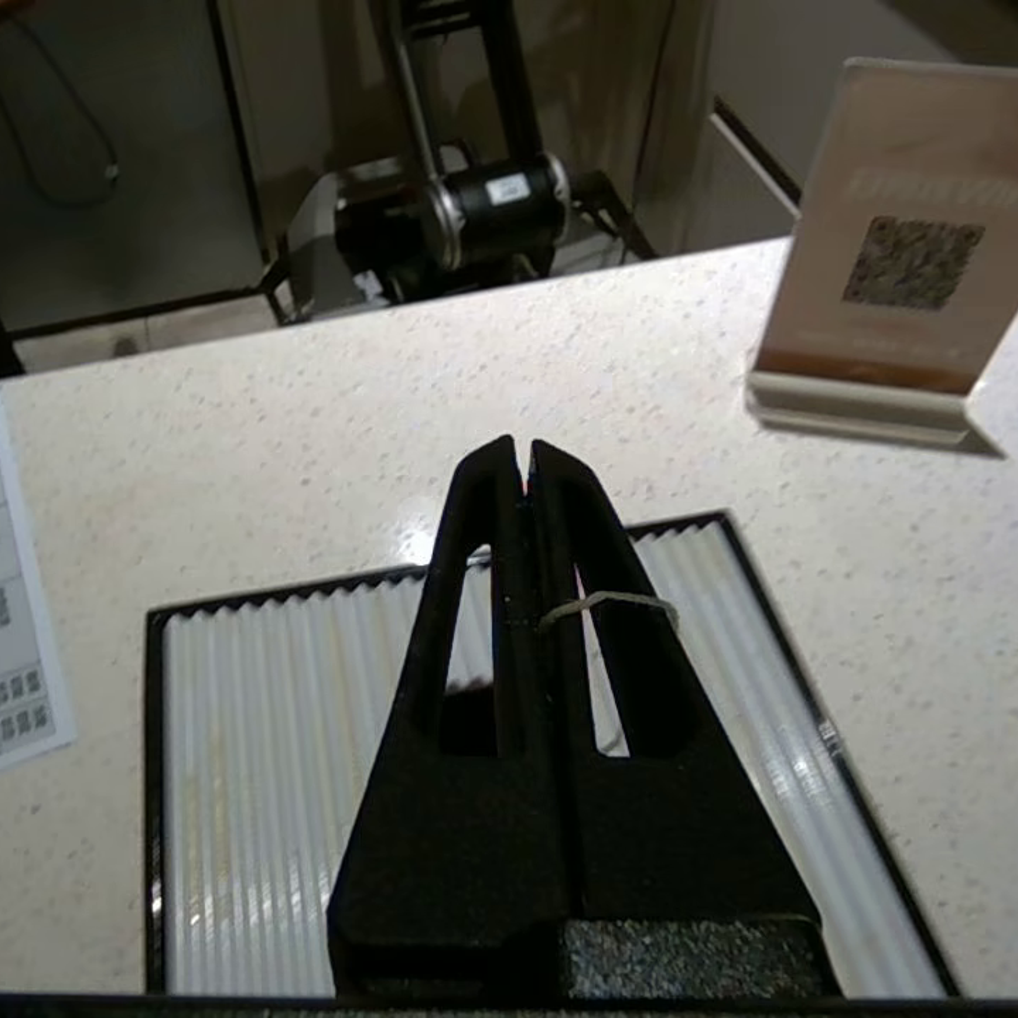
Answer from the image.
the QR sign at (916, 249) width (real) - 1.7 in
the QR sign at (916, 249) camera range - 14.7 in
